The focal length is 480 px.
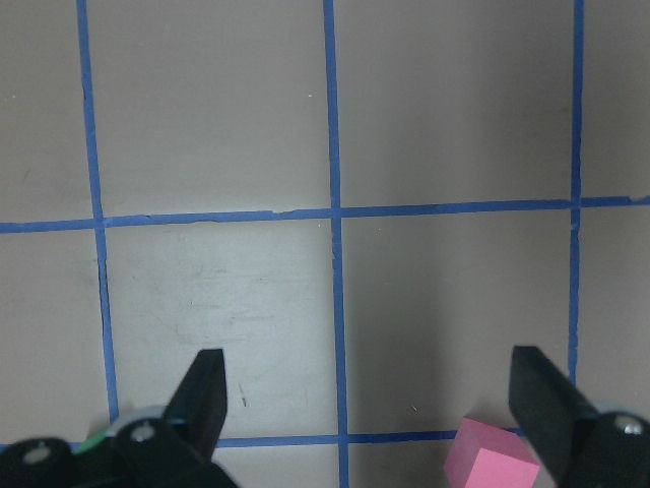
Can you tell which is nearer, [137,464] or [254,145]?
[137,464]

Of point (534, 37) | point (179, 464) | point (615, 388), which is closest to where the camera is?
point (179, 464)

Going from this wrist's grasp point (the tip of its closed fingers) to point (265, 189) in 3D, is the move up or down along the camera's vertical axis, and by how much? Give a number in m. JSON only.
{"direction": "up", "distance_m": 0.091}

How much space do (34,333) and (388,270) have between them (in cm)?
36.8

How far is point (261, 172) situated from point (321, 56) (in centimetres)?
12.6

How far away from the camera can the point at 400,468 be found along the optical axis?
49.8 cm

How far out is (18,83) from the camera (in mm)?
460

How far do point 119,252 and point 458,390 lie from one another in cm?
37.3

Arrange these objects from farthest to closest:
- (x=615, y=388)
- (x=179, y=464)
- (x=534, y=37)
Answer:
(x=615, y=388) → (x=534, y=37) → (x=179, y=464)

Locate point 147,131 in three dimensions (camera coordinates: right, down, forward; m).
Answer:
(-0.182, -0.108, 0.465)

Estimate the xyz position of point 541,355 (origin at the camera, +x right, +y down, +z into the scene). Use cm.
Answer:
(5.9, 3.2, 13.5)

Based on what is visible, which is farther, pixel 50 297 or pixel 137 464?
pixel 50 297

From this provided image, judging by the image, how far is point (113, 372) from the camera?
488 mm

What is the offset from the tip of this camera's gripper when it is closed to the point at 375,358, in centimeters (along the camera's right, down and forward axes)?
(3.1, 8.0, 32.7)

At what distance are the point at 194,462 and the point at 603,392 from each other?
1.705 ft

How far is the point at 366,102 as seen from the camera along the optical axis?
46.2 cm

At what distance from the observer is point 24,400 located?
0.491 m

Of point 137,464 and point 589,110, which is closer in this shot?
point 137,464

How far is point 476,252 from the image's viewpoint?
0.476 metres

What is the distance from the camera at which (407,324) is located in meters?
0.483

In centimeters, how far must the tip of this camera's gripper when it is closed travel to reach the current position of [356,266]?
31.9

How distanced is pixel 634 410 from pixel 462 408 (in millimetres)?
179

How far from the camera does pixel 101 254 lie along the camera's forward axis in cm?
47.7

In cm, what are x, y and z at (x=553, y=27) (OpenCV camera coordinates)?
(21.1, -20.6, 45.5)

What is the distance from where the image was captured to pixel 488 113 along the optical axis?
1.518 feet

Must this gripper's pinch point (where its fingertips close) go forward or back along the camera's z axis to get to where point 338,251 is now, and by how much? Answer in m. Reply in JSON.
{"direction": "forward", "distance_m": 0.317}

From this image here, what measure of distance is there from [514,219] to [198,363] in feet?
1.339
